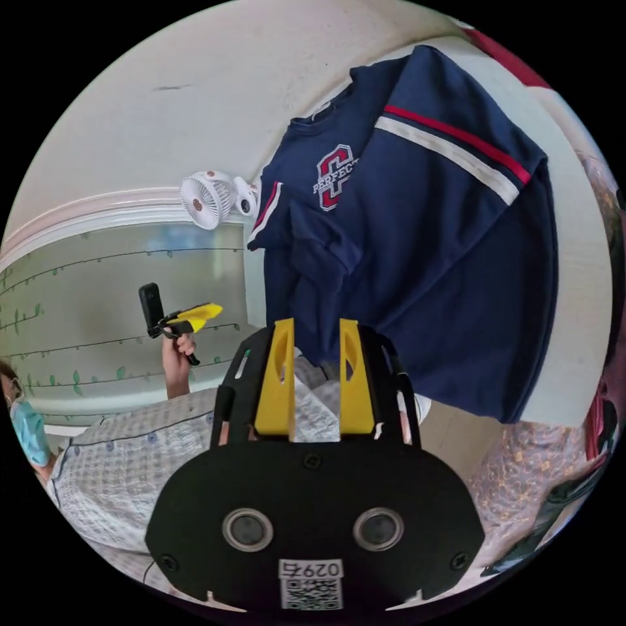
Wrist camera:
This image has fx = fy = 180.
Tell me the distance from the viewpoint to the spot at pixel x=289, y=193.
I'd say 32 cm.
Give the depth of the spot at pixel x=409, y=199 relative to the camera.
Approximately 15 cm.
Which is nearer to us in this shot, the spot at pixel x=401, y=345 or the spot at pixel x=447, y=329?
The spot at pixel x=447, y=329 is closer.
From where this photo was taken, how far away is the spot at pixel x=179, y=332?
Approximately 30 cm.
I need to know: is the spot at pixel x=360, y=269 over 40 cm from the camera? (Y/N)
N
